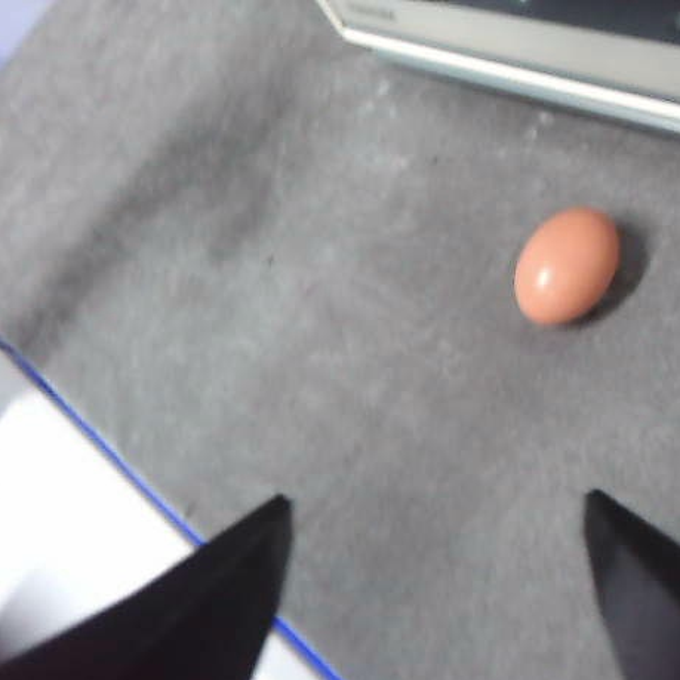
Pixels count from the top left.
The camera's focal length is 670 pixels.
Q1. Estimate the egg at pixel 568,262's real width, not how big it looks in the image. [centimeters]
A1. The egg at pixel 568,262: about 4.2 centimeters.

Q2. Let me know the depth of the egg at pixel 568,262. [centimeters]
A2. That's 30.0 centimeters.

